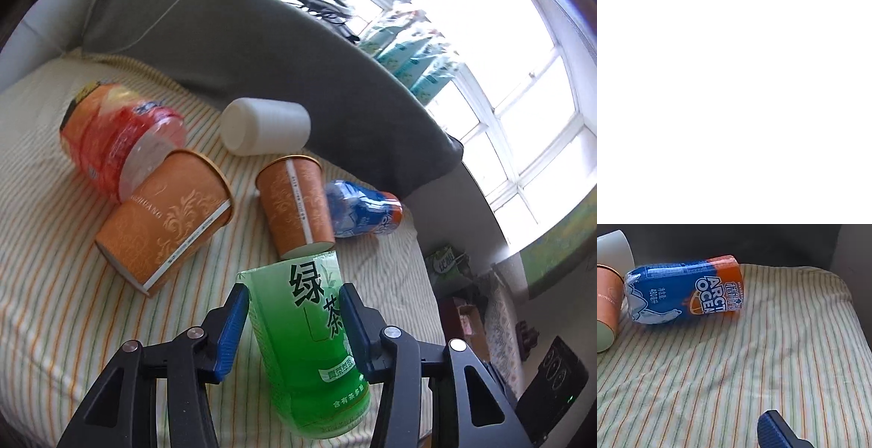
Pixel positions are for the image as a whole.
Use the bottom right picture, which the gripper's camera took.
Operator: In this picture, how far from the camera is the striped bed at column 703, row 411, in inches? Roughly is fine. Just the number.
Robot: 8
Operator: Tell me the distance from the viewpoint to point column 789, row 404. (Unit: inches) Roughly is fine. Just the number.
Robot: 8
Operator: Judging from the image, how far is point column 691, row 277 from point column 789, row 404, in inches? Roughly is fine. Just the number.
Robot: 6
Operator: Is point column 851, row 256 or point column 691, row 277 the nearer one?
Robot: point column 691, row 277
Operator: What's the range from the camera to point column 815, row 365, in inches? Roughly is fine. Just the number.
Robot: 10
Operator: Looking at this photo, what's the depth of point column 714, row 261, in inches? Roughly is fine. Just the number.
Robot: 11
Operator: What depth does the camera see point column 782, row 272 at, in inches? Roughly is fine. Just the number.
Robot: 15
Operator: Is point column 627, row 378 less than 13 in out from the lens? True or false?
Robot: true
